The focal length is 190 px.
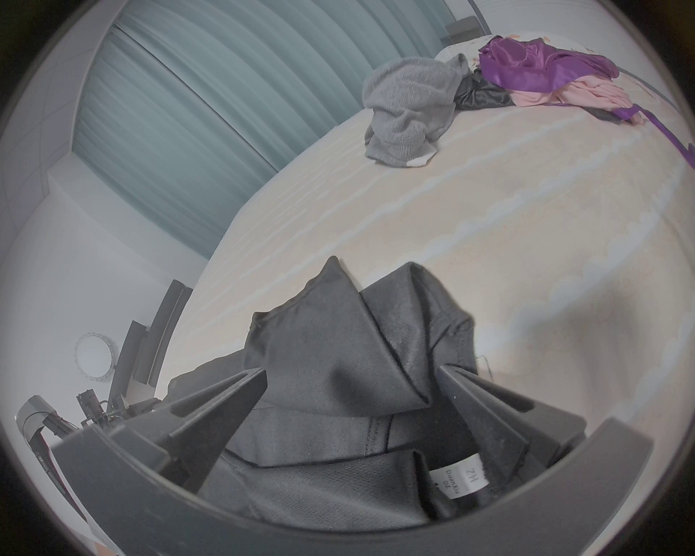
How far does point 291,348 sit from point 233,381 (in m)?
0.096

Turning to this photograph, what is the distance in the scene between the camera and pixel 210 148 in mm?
1095

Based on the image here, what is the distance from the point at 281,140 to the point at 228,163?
50.0 cm

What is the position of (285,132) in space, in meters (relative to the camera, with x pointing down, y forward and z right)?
(-1.040, 1.101, -0.440)

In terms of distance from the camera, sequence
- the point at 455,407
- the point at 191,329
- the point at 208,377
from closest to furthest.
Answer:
the point at 455,407 < the point at 208,377 < the point at 191,329

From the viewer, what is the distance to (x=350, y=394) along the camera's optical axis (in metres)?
0.111

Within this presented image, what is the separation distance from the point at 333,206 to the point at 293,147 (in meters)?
1.304

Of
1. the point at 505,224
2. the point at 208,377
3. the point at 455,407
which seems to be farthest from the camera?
the point at 208,377

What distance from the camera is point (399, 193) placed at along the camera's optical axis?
199 millimetres

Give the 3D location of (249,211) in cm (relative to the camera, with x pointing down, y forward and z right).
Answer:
(-31.9, 81.8, -47.1)

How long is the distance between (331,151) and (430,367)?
60.8 cm

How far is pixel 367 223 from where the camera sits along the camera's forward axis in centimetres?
20.3

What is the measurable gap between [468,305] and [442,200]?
0.347ft

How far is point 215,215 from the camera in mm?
1607

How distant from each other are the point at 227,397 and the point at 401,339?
0.096m

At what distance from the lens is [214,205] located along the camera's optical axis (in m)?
1.512

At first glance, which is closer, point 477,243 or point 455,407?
point 455,407

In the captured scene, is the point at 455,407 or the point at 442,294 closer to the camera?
the point at 455,407

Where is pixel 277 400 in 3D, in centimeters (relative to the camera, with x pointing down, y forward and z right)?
(10.7, 14.0, -6.1)

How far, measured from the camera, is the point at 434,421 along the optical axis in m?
0.076

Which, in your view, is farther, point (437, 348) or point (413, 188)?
point (413, 188)

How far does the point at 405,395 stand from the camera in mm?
91

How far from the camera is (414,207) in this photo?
173 millimetres
